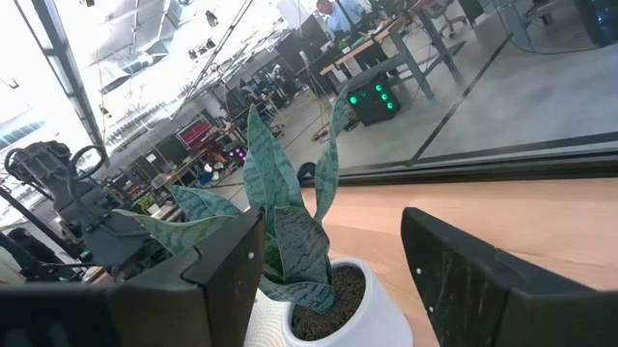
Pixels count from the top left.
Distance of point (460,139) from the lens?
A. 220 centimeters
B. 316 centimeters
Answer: A
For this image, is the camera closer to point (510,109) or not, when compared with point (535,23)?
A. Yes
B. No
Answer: A
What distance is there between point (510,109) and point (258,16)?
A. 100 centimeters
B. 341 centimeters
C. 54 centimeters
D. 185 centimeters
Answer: B
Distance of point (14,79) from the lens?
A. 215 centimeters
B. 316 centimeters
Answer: B
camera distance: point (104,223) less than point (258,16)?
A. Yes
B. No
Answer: A
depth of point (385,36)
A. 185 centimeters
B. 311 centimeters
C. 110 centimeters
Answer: B
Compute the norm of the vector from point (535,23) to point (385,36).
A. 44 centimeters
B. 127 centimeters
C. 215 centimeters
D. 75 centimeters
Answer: B
